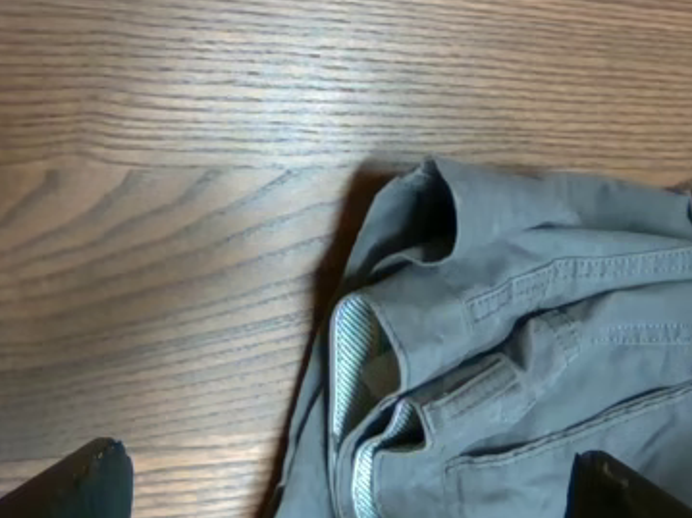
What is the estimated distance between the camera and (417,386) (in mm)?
267

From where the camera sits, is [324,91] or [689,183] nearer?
[324,91]

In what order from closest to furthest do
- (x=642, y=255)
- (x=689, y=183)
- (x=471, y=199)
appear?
(x=471, y=199) → (x=642, y=255) → (x=689, y=183)

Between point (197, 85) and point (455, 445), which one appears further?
point (455, 445)

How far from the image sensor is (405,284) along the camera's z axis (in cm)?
26.5

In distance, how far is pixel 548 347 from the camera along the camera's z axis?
290 mm

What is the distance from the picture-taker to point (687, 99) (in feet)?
1.07

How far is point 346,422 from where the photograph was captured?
0.909 feet

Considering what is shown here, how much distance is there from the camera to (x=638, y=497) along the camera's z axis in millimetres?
76

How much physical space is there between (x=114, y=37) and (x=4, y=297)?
0.367 feet

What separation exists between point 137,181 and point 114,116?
2.7cm

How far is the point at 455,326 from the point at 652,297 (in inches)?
4.72

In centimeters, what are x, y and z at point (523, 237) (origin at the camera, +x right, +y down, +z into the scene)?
(7.9, -0.9, 27.7)

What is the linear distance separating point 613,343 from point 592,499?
0.24m

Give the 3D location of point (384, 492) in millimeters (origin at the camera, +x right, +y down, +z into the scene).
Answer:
(18, 107, 287)

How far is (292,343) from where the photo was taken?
0.944ft

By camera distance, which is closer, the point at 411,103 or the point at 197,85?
the point at 197,85

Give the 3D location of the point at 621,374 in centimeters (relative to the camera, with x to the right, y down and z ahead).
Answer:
(14.2, 6.0, 32.1)

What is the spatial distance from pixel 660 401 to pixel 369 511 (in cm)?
16.8

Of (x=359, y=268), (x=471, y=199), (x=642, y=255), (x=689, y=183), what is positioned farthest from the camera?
(x=689, y=183)

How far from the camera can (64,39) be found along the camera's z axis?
239 mm

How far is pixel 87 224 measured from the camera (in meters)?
0.25

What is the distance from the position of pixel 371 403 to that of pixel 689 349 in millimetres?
183
